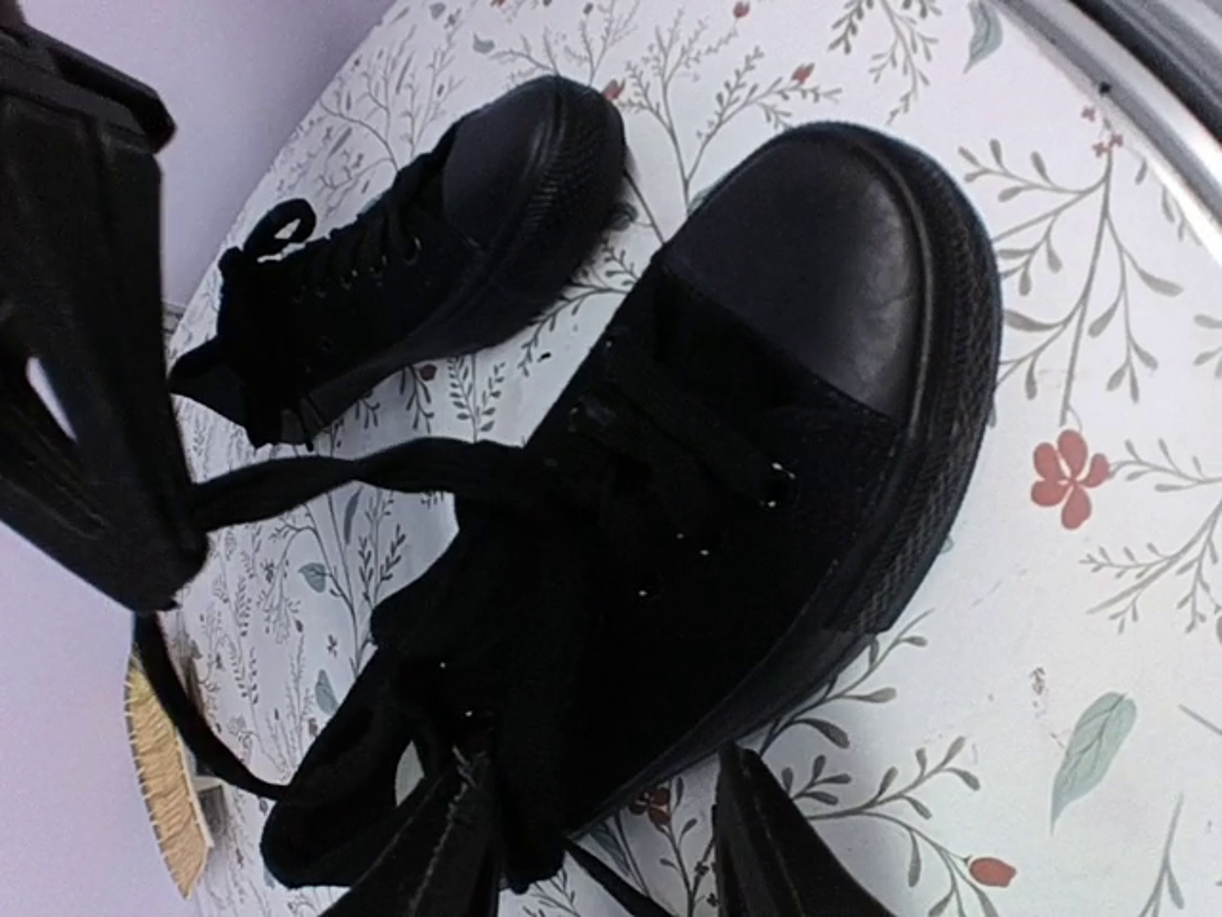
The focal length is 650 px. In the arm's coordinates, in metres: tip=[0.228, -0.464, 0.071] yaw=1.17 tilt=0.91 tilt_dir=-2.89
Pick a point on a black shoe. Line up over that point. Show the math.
Black shoe: pixel (745, 476)
Spot straight below the gripper: (722, 737)
Error right in the picture ≈ 0.013 m
Error up in the picture ≈ 0.050 m
Picture right, in the arm's axes = (cos(yaw), sin(yaw)) = (cos(1.17), sin(1.17)) = (0.390, 0.921)
Picture up, in the arm's axes = (-sin(yaw), cos(yaw)) = (-0.921, 0.390)
Move = error right × picture right + error up × picture up = 0.013 × (0.390, 0.921) + 0.050 × (-0.921, 0.390) = (-0.041, 0.031) m
New position = tip + move = (0.228, -0.464) + (-0.041, 0.031) = (0.187, -0.433) m
Length of the move = √((-0.041)² + 0.031²) = 0.051 m
Already lined up (within 0.02 m)? 0.051 ≥ 0.02, so no
